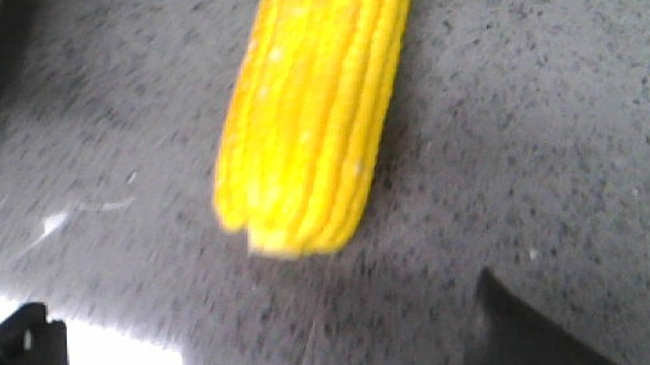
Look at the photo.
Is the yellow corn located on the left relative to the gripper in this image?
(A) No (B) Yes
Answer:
A
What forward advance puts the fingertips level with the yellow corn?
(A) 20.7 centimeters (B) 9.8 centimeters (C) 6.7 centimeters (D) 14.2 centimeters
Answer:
B
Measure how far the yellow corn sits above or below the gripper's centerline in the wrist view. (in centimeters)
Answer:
up 1.8 centimeters
